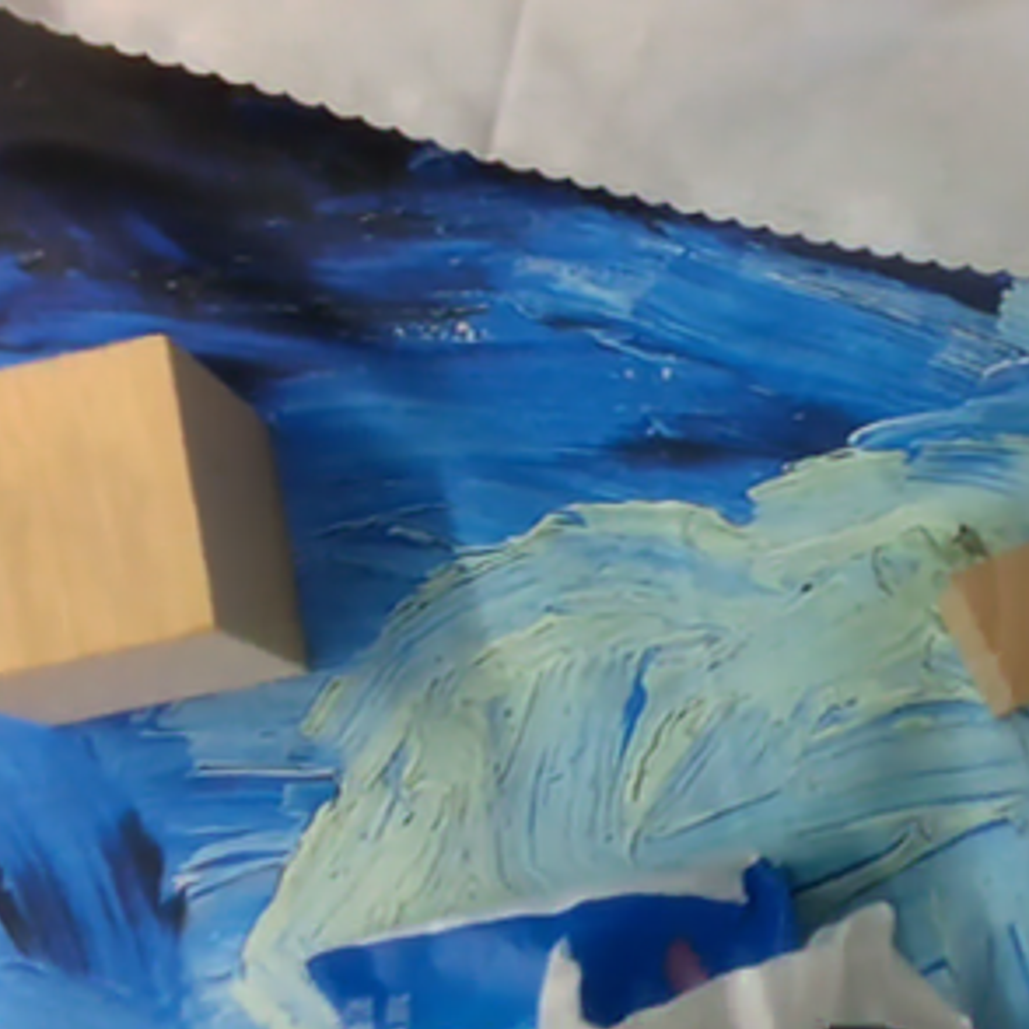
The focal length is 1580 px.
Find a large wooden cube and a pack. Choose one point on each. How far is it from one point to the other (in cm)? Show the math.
Large wooden cube: at (82, 526), depth ≈ 29.6 cm
Pack: at (446, 992), depth ≈ 29.8 cm
Difference in the image plane ≈ 11.1 cm
Depth difference = 29.8 - 29.6 = 0.2 cm
Straight-line distance = sqrt(difference in the image plane^2 + depth difference^2) = sqrt(11.1^2 + 0.2^2) = 11.1 cm
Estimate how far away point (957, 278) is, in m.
0.357
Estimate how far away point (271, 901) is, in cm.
33.7
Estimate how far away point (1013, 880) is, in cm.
33.1
